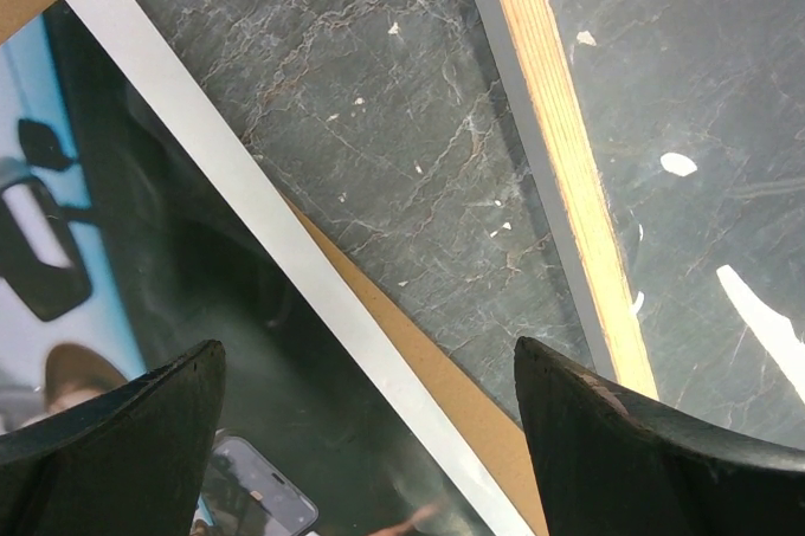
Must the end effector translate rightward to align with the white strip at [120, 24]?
Nope.

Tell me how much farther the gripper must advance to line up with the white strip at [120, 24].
8.3 centimeters or so.

